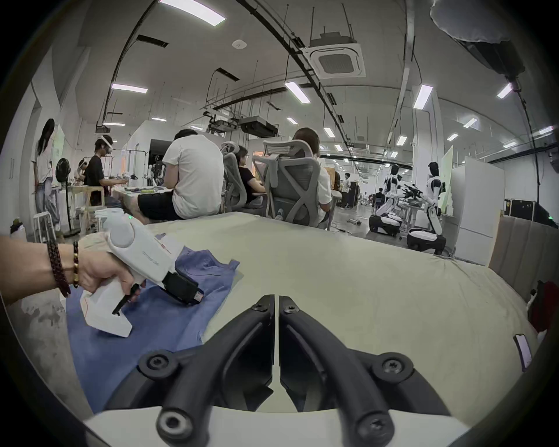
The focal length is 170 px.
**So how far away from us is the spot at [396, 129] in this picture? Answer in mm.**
Approximately 5031 mm

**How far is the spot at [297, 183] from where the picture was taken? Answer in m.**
Approximately 1.012 m

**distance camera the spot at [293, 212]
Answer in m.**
Approximately 1.133 m

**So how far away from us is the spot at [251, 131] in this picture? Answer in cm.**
Approximately 642.7 cm

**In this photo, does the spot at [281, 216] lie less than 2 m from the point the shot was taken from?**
Yes

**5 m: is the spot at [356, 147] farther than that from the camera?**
Yes

